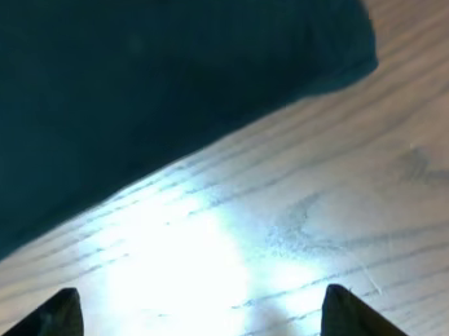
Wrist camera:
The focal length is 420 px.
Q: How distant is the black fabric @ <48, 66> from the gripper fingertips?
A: Approx. 158 mm
